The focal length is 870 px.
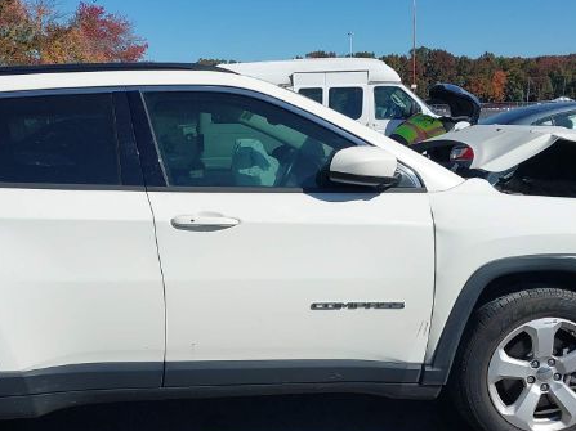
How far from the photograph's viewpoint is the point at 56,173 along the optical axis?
3853 millimetres

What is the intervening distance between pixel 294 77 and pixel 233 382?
1160 centimetres

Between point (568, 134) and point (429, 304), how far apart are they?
1.70 meters

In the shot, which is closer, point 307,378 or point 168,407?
point 307,378

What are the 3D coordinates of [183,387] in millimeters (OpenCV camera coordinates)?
(-477, 792, 3927)

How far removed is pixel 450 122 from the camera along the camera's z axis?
1290 centimetres

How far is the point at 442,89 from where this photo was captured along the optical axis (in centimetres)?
1011

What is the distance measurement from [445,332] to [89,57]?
29.2 metres

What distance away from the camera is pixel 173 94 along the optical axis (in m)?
4.05

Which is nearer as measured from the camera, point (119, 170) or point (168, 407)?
point (119, 170)

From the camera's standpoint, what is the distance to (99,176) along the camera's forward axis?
12.7 feet

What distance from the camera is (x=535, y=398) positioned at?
4.20 meters

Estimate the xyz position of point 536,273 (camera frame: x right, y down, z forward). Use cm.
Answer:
(116, 28, 424)

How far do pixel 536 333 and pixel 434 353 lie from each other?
19.2 inches

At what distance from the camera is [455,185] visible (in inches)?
164

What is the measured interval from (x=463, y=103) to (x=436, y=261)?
23.4 feet

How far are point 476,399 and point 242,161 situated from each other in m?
1.56

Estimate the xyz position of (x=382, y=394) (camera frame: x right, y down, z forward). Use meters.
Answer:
(0.44, 0.85, 4.16)

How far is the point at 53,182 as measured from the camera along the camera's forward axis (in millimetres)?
3825

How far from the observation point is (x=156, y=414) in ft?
15.8
